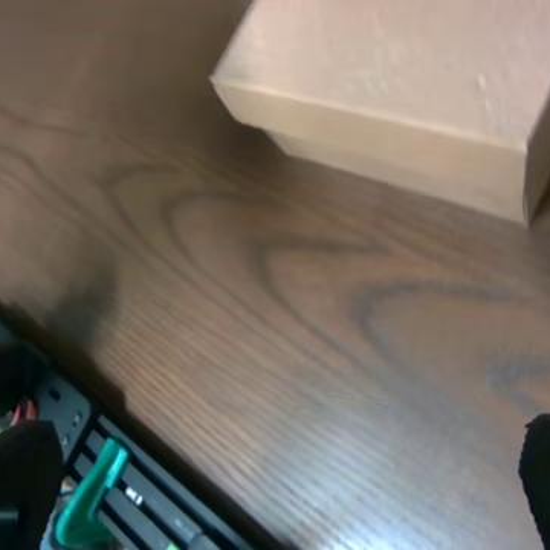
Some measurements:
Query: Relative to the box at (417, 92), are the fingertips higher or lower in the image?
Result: lower
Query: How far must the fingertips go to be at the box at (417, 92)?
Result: 20.6 cm
